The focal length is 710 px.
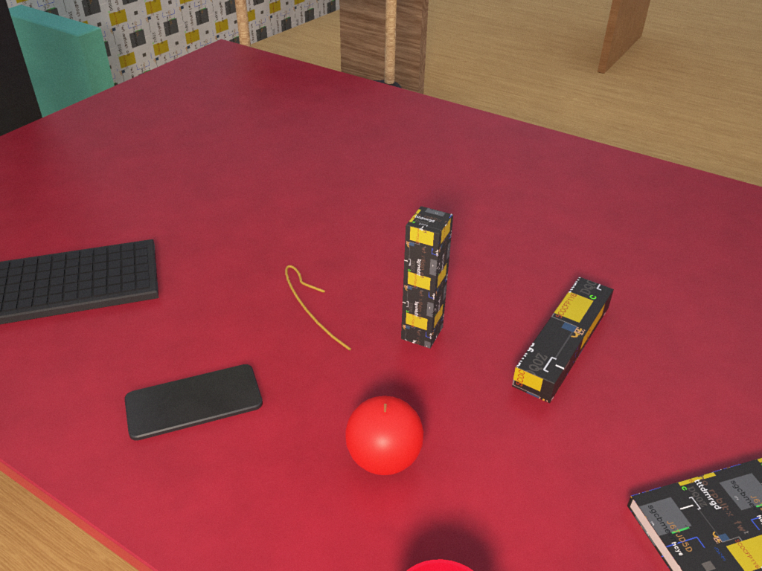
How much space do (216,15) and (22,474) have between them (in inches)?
110.69

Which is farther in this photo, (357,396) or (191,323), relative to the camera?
(191,323)

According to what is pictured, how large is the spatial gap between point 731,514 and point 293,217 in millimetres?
739

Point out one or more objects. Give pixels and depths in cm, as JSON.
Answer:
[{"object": "box", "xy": [562, 340], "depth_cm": 88.3}]

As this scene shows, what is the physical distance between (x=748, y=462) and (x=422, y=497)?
352 mm

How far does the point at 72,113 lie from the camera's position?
4.679ft

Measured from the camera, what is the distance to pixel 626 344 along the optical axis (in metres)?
0.93

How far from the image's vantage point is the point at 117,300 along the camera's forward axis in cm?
97.0

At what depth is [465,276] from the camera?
1036mm

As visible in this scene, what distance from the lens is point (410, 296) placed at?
34.60 inches

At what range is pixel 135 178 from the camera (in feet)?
4.05

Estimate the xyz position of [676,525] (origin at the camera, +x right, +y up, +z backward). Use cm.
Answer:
(29.2, -23.7, -70.3)

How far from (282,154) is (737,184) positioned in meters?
0.81

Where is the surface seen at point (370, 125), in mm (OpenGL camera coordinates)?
(-20, 316, -1403)

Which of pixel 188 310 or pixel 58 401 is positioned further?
pixel 188 310

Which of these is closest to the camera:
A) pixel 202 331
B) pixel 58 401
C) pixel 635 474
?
pixel 635 474

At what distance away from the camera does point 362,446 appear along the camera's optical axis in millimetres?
726

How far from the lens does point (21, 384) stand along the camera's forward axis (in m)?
0.86
